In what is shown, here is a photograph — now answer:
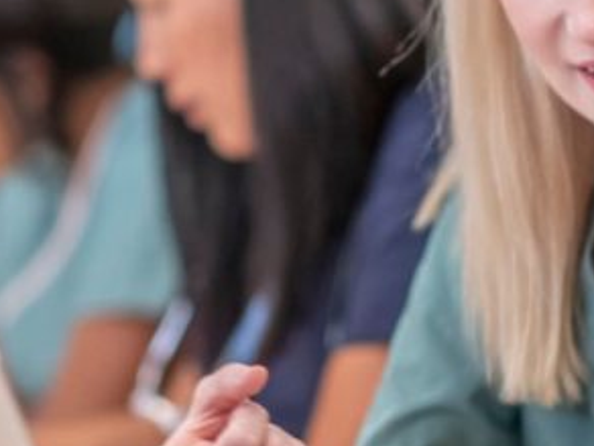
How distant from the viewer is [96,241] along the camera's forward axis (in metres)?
2.78

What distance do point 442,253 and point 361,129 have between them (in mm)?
347

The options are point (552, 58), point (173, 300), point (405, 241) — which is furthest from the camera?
point (173, 300)

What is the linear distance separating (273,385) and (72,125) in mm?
782

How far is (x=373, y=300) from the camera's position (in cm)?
202

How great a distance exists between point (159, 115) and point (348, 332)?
452mm

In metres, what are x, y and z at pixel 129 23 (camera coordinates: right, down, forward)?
(-0.20, -0.23, 3.08)

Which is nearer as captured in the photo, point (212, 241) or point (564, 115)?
point (564, 115)

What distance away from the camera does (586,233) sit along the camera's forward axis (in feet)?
5.59

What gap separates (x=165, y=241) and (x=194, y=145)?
323 millimetres

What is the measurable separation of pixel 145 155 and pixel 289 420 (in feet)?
1.81

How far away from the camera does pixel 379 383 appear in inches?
73.0

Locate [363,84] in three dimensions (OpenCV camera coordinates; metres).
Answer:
(0.05, -0.11, 2.11)

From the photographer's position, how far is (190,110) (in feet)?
7.45

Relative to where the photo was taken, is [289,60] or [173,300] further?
[173,300]

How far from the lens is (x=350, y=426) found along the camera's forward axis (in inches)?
77.7

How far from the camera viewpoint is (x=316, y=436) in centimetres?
202

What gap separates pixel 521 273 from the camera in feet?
5.52

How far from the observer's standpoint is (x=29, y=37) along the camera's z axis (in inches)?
112

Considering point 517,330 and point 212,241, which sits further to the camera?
point 212,241

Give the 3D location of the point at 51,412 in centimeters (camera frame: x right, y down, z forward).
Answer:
(-26, 20, 278)

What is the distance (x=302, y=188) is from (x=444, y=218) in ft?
1.13

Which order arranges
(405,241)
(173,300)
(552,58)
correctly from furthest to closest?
(173,300)
(405,241)
(552,58)
